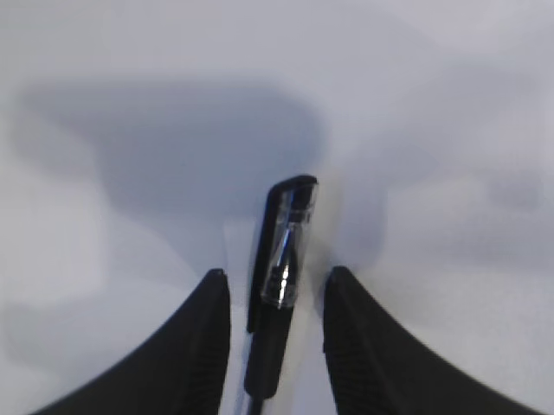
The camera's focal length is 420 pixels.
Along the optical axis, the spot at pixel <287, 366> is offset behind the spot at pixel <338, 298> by 35 mm.
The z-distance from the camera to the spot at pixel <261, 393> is 125 mm.
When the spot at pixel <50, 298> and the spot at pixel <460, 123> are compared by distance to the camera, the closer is the spot at pixel <460, 123>.
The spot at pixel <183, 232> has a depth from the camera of 128 mm.
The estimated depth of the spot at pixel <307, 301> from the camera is 126 mm.
